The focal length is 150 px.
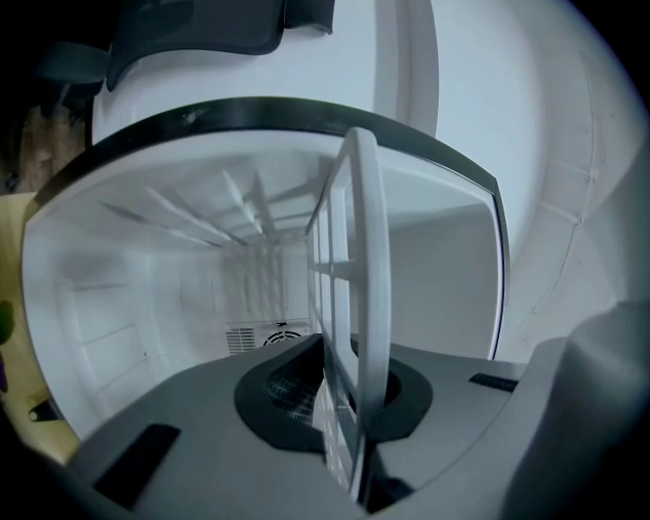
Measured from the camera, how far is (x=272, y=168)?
0.205 ft

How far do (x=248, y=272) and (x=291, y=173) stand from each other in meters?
0.194

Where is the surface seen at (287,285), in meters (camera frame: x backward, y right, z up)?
(-0.235, -0.058, -0.040)

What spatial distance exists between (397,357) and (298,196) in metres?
0.107

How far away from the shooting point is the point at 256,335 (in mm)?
220

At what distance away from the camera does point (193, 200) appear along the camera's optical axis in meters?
0.072

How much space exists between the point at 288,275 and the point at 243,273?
0.230 feet

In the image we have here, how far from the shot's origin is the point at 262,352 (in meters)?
0.075

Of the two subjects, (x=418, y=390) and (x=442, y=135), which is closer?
(x=418, y=390)

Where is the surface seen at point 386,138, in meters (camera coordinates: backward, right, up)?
(-0.050, 0.024, 0.048)

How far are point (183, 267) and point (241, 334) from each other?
0.145 metres

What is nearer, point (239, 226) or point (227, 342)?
point (239, 226)

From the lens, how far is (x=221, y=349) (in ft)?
0.676

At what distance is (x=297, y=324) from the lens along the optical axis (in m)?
0.235

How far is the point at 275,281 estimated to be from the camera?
23.1 cm

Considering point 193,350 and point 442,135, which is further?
point 442,135

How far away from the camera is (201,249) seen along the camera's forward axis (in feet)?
0.630
